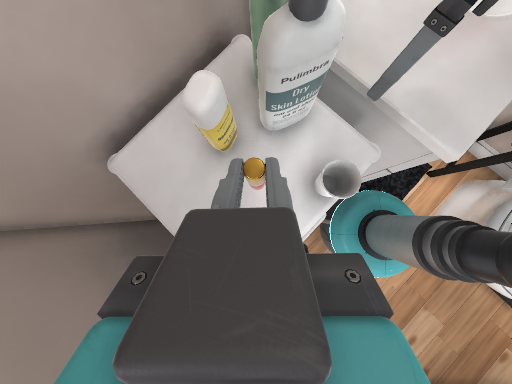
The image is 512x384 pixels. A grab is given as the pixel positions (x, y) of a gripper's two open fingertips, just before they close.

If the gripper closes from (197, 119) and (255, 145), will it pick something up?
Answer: No

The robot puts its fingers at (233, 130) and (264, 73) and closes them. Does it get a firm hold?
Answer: No

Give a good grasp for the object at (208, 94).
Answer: [[182, 92], [237, 118]]

